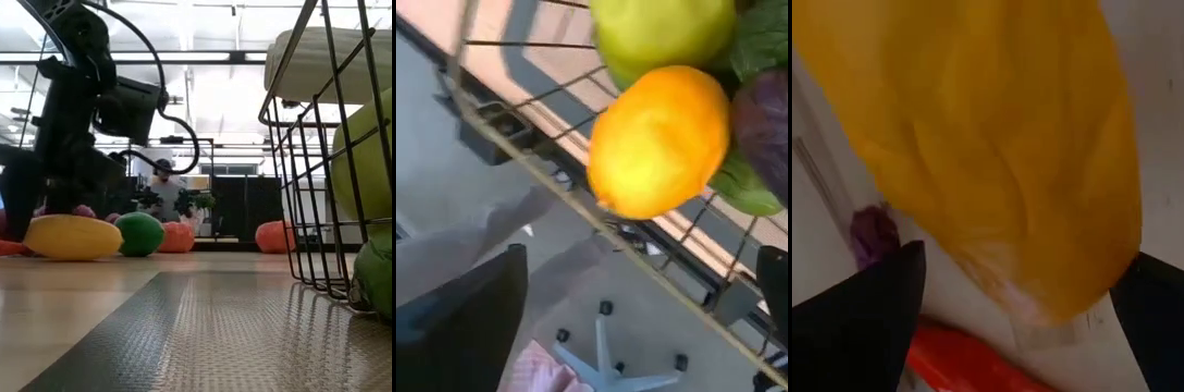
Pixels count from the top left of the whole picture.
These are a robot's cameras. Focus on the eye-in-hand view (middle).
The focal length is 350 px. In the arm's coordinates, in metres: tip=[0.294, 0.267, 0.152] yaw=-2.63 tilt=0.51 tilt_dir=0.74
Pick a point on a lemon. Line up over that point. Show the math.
Lemon: pixel (657, 142)
Going straight down, the gripper lands at: (694, 199)
Gap right in the picture: about -0.015 m
Gap up in the picture: about 0.024 m
Picture right, in the arm's axes = (cos(yaw), sin(yaw)) = (cos(-2.63), sin(-2.63)) = (-0.872, -0.490)
Picture up, in the arm's axes = (-sin(yaw), cos(yaw)) = (0.490, -0.872)
Move = gap right * picture right + gap up * picture up = -0.015 * (-0.872, -0.490) + 0.024 * (0.490, -0.872) = (0.025, -0.014) m
Goal = tip + move = (0.294, 0.267) + (0.025, -0.014) = (0.319, 0.253) m
Length of the move = sqrt(0.025^2 + (-0.014)^2) = 0.029 m
Lined up before moving (within 0.02 m)? 0.029 >= 0.02, so no
